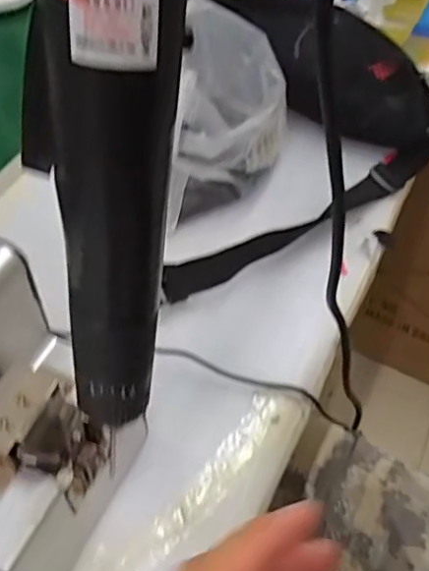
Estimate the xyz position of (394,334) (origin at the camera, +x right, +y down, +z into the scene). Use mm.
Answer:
(382, 111, 1263)

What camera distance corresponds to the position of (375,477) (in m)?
0.529

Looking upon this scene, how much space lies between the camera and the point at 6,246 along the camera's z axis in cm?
28.7

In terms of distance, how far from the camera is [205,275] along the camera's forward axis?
0.445 metres

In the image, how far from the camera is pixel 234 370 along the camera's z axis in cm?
46.4

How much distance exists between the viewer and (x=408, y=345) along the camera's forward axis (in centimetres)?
126.6

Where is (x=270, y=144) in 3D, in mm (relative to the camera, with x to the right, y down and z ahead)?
(47, -113, 524)

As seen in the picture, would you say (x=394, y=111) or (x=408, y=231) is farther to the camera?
(x=408, y=231)

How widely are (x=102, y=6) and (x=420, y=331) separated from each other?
118.4cm

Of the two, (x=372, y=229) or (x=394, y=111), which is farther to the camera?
(x=394, y=111)

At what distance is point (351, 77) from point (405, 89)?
0.171 ft

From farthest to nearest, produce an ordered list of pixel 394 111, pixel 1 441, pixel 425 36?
pixel 425 36, pixel 394 111, pixel 1 441

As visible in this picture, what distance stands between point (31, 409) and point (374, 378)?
3.824 feet

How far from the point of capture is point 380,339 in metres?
1.288

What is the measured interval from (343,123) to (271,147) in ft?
0.307

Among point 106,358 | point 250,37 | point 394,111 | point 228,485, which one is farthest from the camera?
point 394,111

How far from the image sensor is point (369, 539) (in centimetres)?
49.5

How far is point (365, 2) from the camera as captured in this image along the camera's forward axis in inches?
28.80

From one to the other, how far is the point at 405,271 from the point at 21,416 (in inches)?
38.92

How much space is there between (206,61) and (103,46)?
1.336 ft

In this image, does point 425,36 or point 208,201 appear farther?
point 425,36

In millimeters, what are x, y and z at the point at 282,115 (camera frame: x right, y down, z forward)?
(54, -128, 495)

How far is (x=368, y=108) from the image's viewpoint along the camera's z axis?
57.4 cm
